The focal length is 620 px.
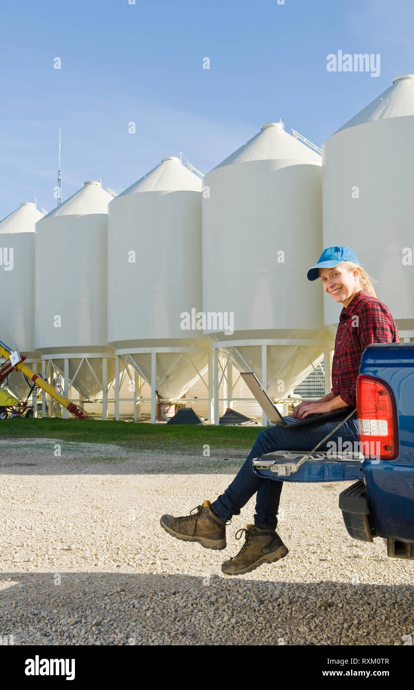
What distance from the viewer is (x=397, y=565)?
476 cm

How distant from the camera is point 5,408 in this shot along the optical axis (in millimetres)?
30172

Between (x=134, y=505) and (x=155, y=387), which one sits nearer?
(x=134, y=505)

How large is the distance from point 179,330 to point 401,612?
20367 millimetres

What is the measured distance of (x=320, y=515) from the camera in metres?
6.58

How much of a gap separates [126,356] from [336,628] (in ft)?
74.0

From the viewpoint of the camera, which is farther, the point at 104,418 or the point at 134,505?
the point at 104,418

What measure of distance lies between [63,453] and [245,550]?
9.63 metres

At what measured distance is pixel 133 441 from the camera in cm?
1580

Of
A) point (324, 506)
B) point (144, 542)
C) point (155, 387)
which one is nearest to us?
point (144, 542)

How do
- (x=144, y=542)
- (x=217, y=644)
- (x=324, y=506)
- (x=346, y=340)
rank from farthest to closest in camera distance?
(x=324, y=506) → (x=144, y=542) → (x=346, y=340) → (x=217, y=644)

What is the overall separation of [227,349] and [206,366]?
177 inches

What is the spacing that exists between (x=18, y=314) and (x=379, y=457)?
1274 inches

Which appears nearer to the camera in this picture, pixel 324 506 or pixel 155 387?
pixel 324 506

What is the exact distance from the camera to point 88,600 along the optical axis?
3945 mm

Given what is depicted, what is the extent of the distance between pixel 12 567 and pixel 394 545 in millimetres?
3029

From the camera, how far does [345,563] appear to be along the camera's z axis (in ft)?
15.6

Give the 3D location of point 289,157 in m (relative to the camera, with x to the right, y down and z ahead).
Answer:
(2.81, -6.38, 20.89)

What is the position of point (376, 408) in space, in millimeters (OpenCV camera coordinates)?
(810, 302, 2939)

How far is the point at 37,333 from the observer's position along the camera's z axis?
29.5 m

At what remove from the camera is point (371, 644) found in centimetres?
327

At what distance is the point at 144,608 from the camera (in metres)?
3.80
